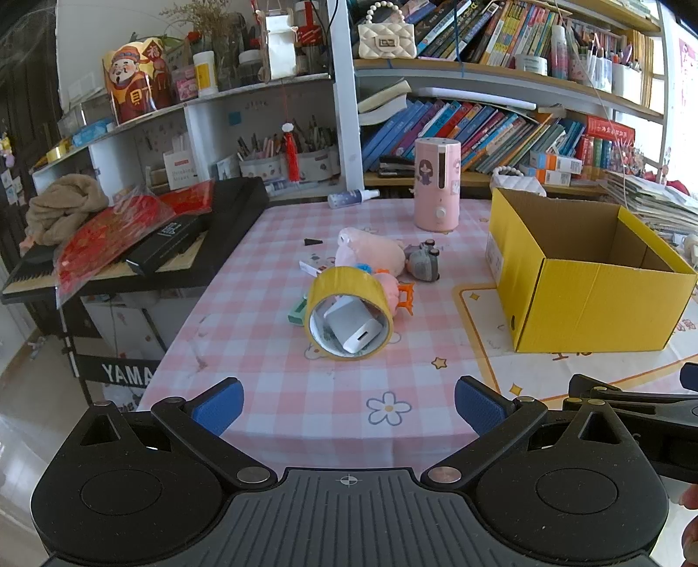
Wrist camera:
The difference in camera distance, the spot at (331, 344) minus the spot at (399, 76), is -0.358 meters.
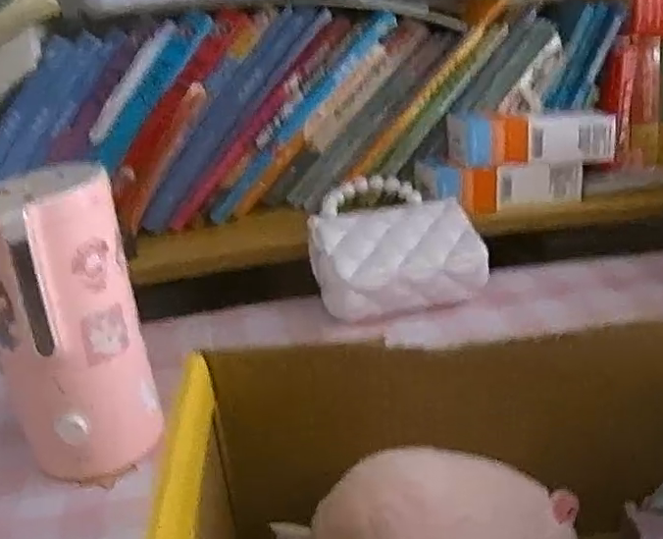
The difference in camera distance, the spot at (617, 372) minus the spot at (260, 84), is -0.339 meters.
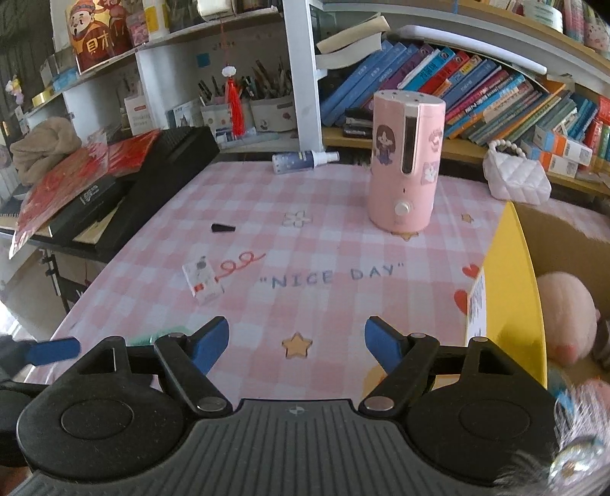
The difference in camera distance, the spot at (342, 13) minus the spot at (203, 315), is 0.207 meters.
